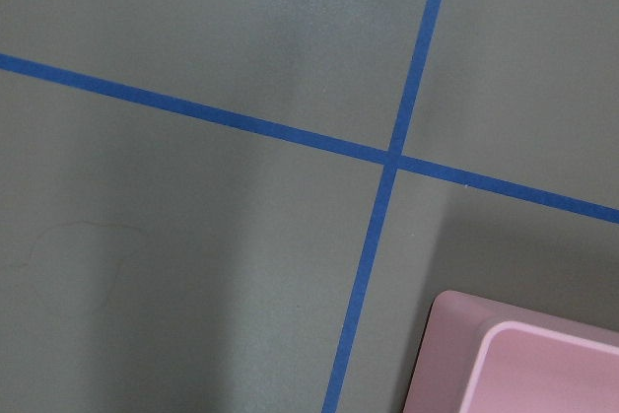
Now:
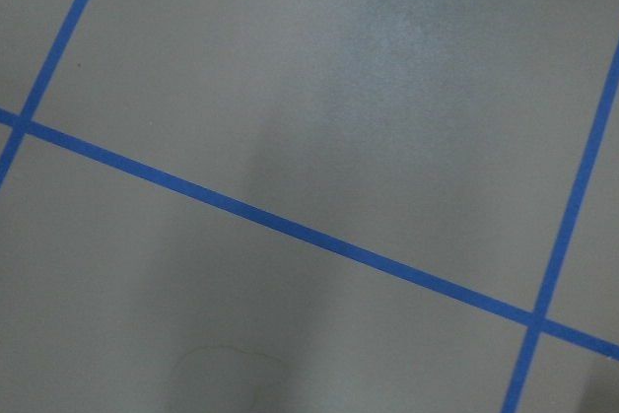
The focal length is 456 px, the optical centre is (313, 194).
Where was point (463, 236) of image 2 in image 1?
[313, 81]
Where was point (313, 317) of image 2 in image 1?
[168, 182]
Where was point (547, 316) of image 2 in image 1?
[403, 153]
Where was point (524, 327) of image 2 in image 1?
[381, 166]
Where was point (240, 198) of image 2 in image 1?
[72, 67]
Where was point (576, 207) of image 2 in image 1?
[426, 39]
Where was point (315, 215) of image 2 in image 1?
[155, 77]
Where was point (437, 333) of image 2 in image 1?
[294, 182]
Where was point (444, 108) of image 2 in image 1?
out of view
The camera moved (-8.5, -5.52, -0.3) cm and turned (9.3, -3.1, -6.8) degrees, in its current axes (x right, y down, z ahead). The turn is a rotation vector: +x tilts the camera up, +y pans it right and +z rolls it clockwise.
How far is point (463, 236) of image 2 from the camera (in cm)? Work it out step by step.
Same point in image 1: (313, 81)
Lens distortion: small
Without the rotation = (313, 81) rotated by (-9.3, 3.1, 6.8) degrees = (346, 159)
Shift in x = 346 - 463 = -117 px
Pixels from centre = 346 - 313 = 33 px
Depth = (focal length * move right - pixels from centre * move ahead) / shift = (456 * (-8.5) - 33 * (-0.3)) / (-117) = (-3876 - (-9.9)) / (-117) = -3866.1 / (-117) = 33.0 cm
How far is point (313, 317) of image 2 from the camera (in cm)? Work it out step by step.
Same point in image 1: (168, 182)
Lens distortion: small
Without the rotation = (168, 182) rotated by (-9.3, 3.1, 6.8) degrees = (192, 240)
Shift in x = 192 - 313 = -121 px
Pixels from centre = 192 - 313 = -121 px
Depth = (focal length * move right - pixels from centre * move ahead) / shift = (456 * (-8.5) - (-121) * (-0.3)) / (-121) = (-3876 - 36.3) / (-121) = -3912.3 / (-121) = 32.3 cm
